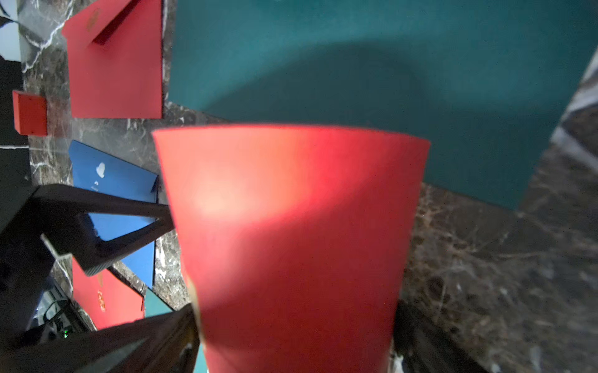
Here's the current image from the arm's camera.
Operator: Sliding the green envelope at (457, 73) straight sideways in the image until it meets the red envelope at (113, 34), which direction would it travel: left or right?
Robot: left
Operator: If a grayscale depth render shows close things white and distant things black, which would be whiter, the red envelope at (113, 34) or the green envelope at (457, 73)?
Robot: the green envelope
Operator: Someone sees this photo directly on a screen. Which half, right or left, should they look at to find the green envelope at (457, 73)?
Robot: right
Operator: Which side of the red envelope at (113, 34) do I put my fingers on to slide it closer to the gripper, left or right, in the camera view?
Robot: left
